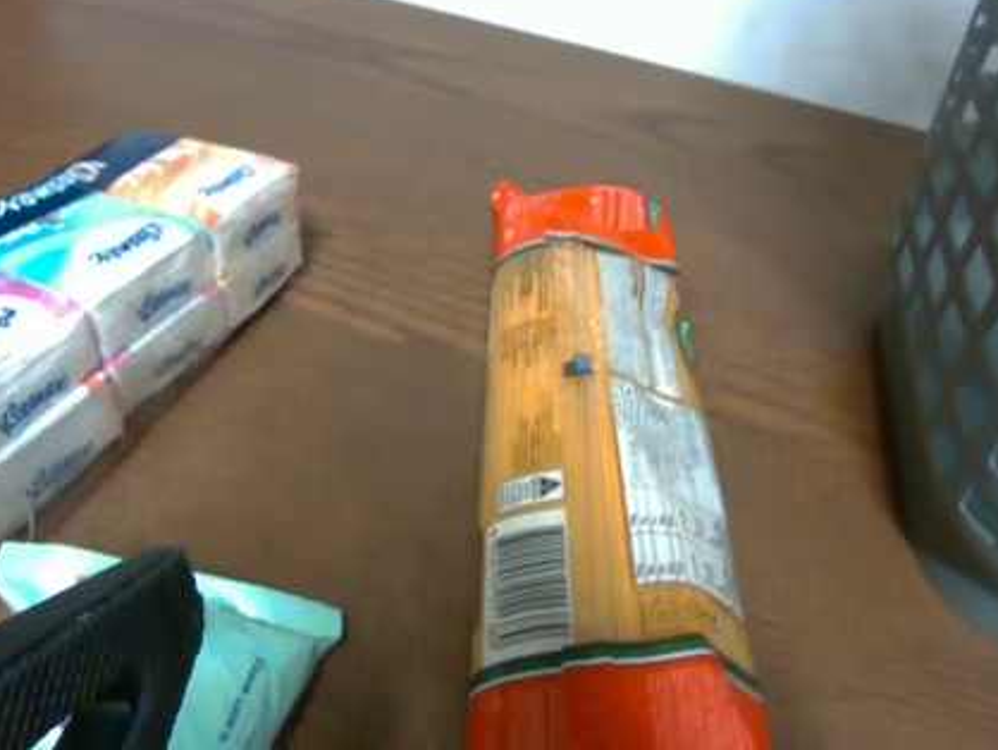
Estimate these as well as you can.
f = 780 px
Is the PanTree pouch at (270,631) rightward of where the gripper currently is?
No.
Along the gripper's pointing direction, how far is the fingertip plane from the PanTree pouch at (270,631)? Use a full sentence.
Along the gripper's pointing direction, the PanTree pouch at (270,631) lies ahead of the fingertips by 3 in.
